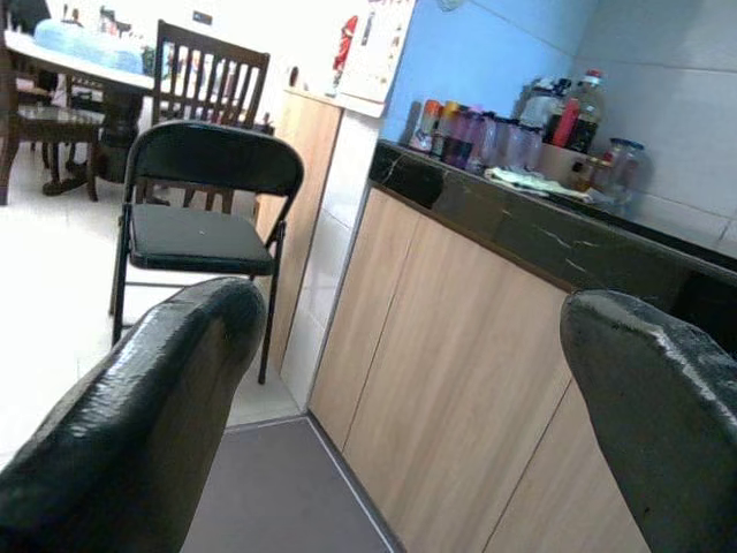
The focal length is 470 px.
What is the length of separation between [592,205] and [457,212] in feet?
1.100

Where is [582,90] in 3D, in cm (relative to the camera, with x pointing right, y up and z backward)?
(54.7, 46.8, -119.0)

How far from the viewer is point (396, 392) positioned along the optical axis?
1109 millimetres

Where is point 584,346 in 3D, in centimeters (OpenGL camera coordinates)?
(4.3, -1.5, -9.2)

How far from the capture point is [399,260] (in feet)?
3.634

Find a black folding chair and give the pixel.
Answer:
[200, 219]

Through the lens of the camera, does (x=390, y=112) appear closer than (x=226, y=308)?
No

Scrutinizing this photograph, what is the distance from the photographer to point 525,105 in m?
1.272

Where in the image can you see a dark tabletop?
(542, 232)

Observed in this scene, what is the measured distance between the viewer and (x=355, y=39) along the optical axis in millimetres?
1238

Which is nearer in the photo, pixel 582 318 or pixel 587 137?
pixel 582 318

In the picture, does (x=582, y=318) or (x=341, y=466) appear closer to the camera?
(x=582, y=318)

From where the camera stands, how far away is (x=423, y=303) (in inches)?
40.94

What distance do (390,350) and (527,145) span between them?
607mm

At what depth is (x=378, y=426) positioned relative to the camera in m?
1.166

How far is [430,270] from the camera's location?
1025 mm

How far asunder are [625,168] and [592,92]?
23.0 cm

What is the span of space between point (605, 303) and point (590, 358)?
0.037ft

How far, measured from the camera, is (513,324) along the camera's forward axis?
849mm
